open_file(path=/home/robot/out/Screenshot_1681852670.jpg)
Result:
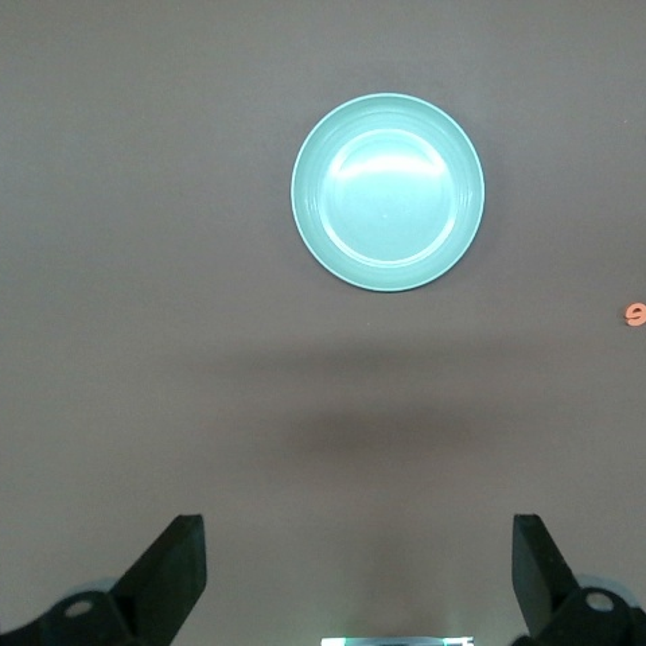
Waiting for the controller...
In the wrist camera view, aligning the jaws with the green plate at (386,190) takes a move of 0.3 cm right and 17.3 cm up.
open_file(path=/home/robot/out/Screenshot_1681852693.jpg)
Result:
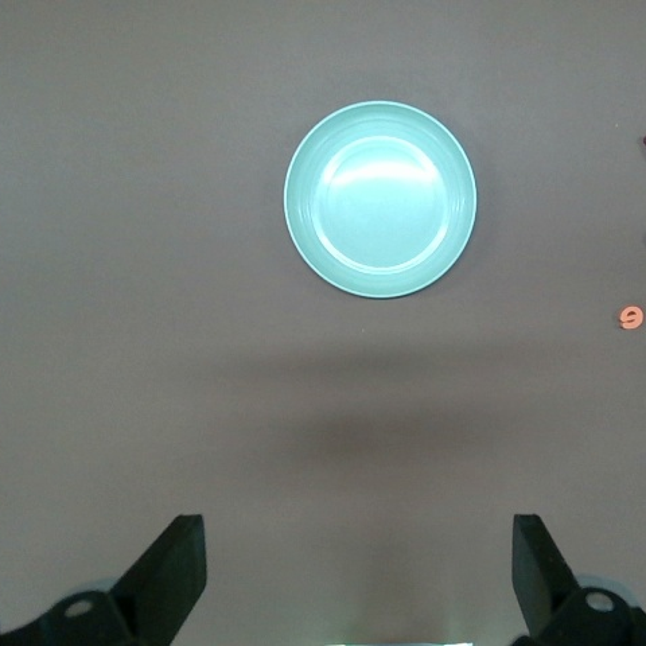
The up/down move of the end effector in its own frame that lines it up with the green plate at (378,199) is 16.3 cm up.
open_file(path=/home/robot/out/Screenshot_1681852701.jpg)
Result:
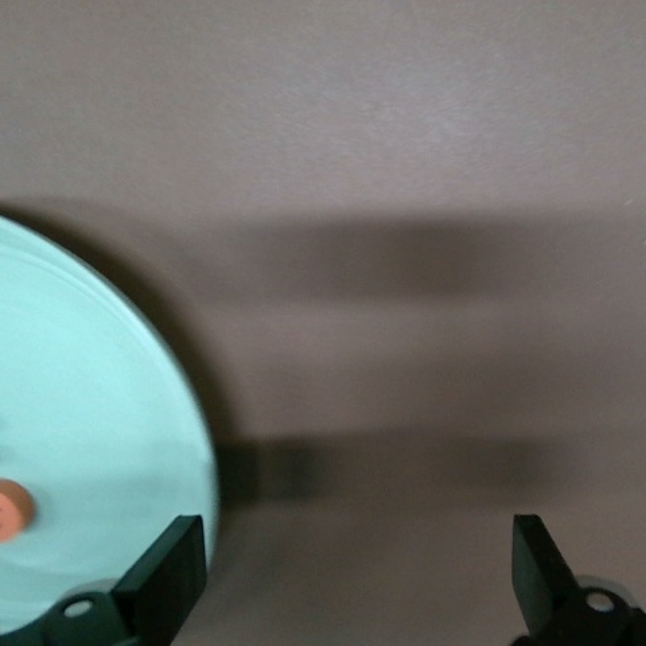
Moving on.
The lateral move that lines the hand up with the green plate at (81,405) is 10.8 cm left.
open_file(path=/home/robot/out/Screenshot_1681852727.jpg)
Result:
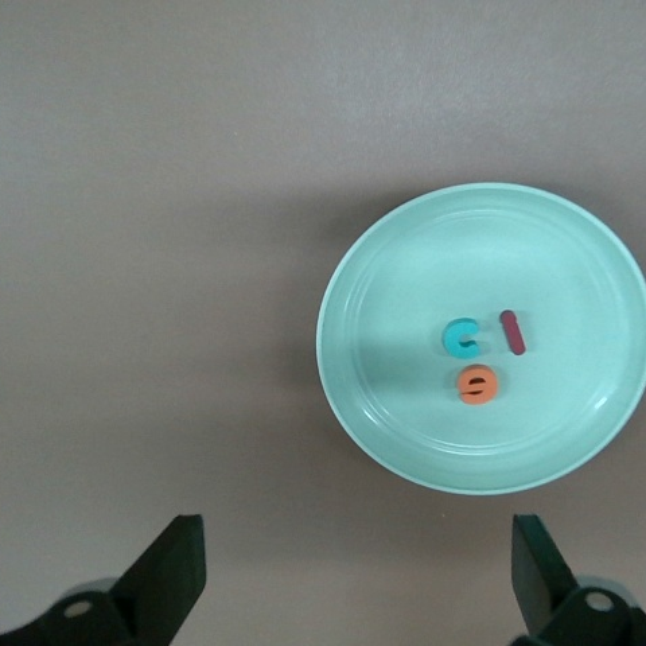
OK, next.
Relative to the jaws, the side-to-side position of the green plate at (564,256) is 11.0 cm right.
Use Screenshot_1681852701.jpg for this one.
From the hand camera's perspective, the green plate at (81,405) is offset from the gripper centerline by 3.0 cm up.
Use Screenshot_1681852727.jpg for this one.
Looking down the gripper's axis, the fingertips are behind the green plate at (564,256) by 14.7 cm.
